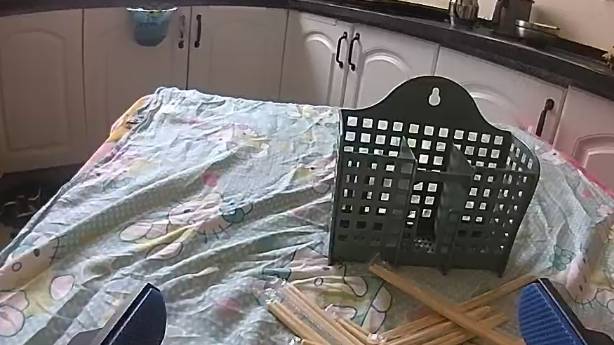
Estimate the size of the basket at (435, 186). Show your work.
Physical span ≈ 17.4 cm
Opposite edges: (428, 265), (446, 79)
Apparent span = √((446 − 428)² + (265 − 79)²) = 187 px
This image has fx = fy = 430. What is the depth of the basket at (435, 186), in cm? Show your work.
Distance from the camera = focal length × physical span / apparent span = 430 × 17.4 / 187 = 40.0 cm
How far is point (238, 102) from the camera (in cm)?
77.3
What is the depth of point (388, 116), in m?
0.402
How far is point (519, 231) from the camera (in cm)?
46.6
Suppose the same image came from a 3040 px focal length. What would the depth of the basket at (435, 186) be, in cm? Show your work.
Distance from the camera = focal length × physical span / apparent span = 3040 × 17.4 / 187 = 282.9 cm
